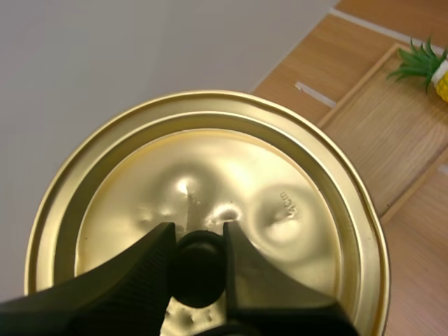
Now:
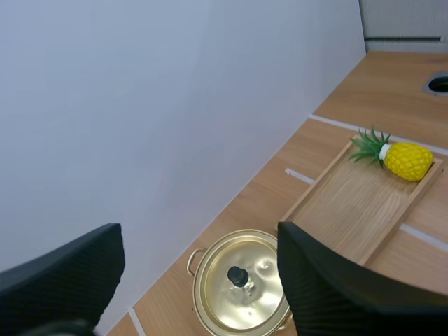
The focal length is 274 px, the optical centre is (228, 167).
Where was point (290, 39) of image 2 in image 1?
out of view
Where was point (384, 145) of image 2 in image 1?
[443, 62]
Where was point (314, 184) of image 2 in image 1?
[337, 107]
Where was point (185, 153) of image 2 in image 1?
[172, 54]
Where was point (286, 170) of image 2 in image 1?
[297, 84]
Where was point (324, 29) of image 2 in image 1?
out of view
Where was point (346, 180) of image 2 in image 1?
[376, 104]
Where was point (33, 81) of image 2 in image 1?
out of view
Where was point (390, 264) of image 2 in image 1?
[421, 211]
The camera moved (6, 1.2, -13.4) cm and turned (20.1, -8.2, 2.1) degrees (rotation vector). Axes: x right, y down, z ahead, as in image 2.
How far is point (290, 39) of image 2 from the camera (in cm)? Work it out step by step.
In image 1: out of view, so can't triangulate
Depth ≈ 56.4 cm
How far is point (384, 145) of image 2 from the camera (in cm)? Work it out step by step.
In image 1: (443, 62)
Lens distortion: small
Corrected for the turn = (443, 62) rotated by (-20.1, 8.2, -2.1) degrees = (491, 148)
Shift in x = 491 - 384 = 107 px
Pixels from centre = 491 - 228 = 263 px
Depth = (focal length · move right - pixels from centre · move ahead) / shift = (274 · 6 - 263 · (-13.4)) / 107 = (1644 - (-3524.2)) / 107 = 5168.2 / 107 = 48.3 cm
